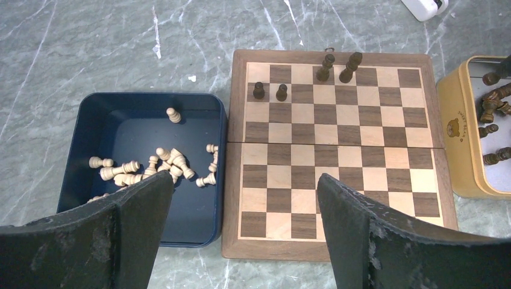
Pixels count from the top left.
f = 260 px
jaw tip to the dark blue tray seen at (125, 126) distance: 30cm
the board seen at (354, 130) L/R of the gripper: Right
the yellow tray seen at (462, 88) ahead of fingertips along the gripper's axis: 20cm
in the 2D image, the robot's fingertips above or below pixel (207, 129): Below
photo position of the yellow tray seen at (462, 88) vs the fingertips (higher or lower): Higher
